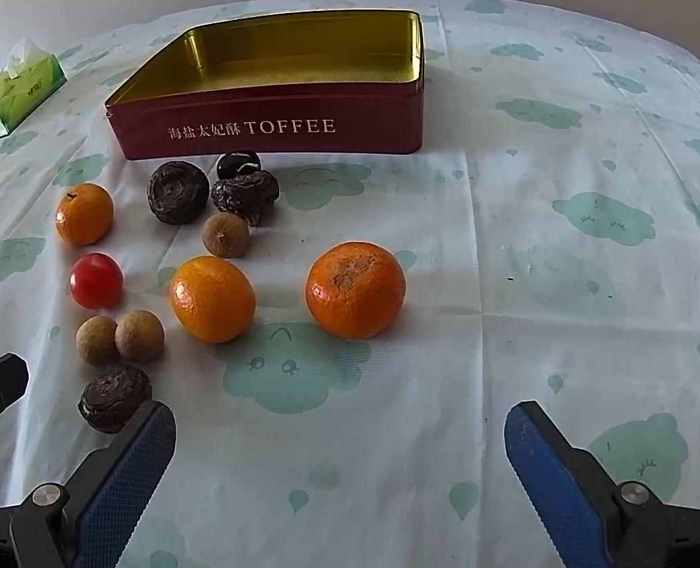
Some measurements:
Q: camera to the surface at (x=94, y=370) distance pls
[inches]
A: around 7.0 in
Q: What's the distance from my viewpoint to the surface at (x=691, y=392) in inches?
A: around 5.9 in
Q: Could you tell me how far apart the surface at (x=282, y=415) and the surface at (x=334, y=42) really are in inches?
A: around 13.7 in
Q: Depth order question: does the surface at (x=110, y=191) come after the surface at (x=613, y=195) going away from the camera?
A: yes
